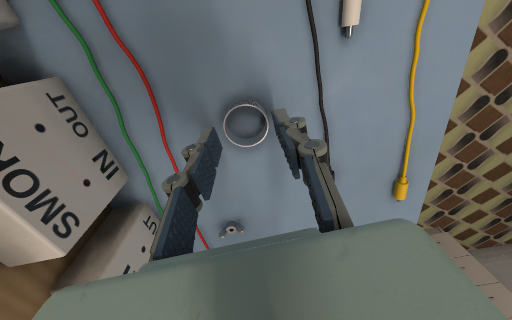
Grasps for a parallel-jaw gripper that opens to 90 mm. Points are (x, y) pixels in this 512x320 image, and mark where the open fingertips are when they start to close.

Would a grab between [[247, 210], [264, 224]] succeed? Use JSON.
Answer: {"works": false, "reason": "misses"}

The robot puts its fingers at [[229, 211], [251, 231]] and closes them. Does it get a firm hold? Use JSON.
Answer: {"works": true}

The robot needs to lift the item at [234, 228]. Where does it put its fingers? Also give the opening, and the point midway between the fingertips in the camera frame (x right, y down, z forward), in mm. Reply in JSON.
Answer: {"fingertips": [[217, 233], [247, 218]], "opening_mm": 55, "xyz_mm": [-35, 97, 291]}

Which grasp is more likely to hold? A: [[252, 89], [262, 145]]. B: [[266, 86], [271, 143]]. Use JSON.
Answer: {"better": "A", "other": "slips"}

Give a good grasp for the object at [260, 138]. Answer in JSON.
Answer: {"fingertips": [[213, 122], [278, 121]]}

